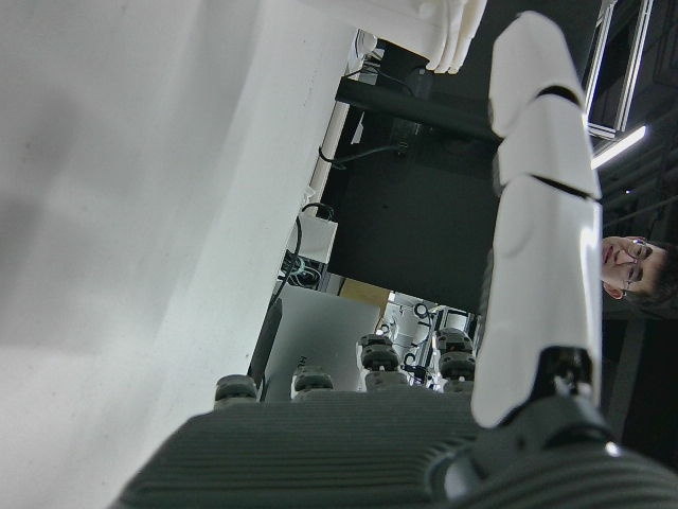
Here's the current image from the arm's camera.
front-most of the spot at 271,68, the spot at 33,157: the spot at 33,157
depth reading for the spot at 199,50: 22.7 centimetres
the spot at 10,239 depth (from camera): 14.5 centimetres
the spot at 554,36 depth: 12.9 centimetres
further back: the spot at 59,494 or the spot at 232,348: the spot at 232,348
